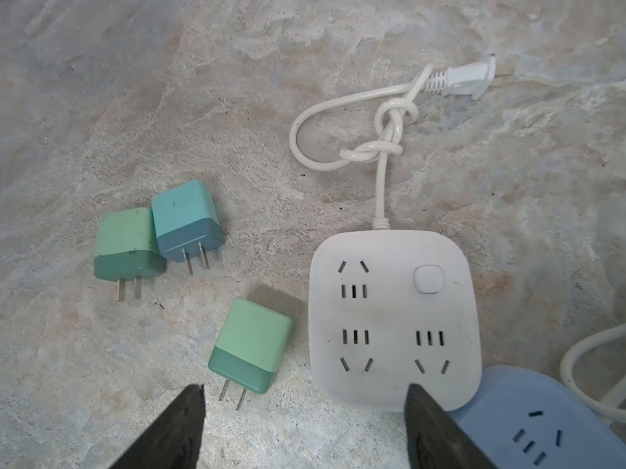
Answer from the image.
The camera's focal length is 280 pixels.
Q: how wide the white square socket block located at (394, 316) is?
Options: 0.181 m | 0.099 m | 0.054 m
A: 0.099 m
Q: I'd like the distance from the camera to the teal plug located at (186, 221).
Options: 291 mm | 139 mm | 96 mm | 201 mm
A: 201 mm
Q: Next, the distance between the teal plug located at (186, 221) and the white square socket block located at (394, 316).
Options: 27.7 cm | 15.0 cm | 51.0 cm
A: 15.0 cm
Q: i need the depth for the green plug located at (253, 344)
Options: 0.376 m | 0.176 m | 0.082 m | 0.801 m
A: 0.176 m
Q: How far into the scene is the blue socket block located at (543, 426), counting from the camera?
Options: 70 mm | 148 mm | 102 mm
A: 148 mm
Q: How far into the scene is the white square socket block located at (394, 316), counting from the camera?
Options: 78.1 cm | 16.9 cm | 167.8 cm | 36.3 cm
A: 16.9 cm
